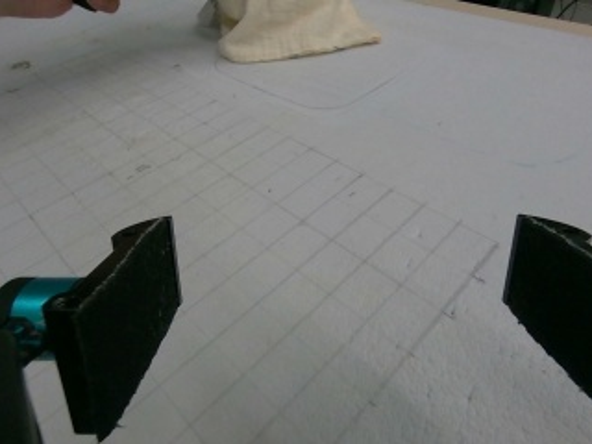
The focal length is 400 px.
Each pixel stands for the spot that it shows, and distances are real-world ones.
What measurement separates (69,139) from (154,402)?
8.13 inches

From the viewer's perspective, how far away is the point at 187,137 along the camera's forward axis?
0.264 m

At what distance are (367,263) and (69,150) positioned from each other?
8.25 inches

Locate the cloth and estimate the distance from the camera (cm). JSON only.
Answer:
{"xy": [295, 28], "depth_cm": 35.6}

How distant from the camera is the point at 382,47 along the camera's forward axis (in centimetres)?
34.6

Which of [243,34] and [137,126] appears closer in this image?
[137,126]

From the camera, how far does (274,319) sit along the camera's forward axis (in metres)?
0.163

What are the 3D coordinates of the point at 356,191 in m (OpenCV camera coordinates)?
(0.032, -0.016, 0.215)

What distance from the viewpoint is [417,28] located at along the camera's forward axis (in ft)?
1.211

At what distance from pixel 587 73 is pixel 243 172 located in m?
0.261

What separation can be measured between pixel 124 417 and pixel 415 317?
0.368 feet

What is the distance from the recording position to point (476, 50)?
0.326 metres

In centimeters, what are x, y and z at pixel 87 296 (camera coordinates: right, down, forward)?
(-3.3, 1.2, 6.4)

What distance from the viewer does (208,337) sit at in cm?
15.9

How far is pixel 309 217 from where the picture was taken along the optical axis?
0.665ft

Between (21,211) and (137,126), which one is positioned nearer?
(21,211)

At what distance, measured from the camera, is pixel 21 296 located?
0.070 metres

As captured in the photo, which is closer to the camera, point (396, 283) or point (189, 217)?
point (396, 283)
